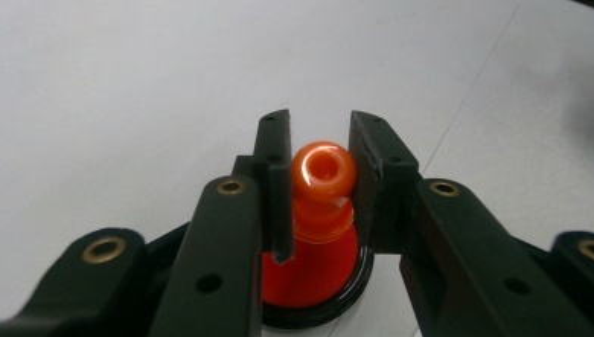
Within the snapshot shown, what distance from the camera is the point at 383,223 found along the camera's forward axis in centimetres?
8.5

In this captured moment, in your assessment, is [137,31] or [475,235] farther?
[137,31]

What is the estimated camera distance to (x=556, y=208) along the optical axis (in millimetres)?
176

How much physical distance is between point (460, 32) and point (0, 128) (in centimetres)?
31.2

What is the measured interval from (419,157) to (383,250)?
0.108m

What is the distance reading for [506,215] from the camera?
0.168m

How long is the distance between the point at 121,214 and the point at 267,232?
0.088 metres

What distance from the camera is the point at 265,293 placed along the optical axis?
11.8 centimetres

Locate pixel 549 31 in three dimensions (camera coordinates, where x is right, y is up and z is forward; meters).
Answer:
(0.225, 0.122, 0.293)

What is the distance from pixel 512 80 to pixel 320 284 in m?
0.219

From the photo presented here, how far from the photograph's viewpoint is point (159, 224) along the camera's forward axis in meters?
0.140

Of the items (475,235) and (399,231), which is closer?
(475,235)

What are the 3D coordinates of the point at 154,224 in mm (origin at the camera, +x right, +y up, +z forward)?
(-60, -24, 139)

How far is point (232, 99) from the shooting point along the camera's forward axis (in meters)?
0.189

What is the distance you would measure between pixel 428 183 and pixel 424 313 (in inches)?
1.14

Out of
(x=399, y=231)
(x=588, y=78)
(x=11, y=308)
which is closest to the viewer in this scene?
(x=399, y=231)

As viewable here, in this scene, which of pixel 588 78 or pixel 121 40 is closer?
pixel 121 40

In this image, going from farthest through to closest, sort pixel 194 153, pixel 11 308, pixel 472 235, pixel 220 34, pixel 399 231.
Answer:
1. pixel 220 34
2. pixel 194 153
3. pixel 11 308
4. pixel 399 231
5. pixel 472 235

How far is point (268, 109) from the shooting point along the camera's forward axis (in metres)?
0.189

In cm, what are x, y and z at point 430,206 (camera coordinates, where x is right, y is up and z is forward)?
(2.8, -0.8, 7.0)

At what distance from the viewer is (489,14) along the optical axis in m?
0.296

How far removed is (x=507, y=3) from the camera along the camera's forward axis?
1.030 ft

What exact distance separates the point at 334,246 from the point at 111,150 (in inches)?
4.49
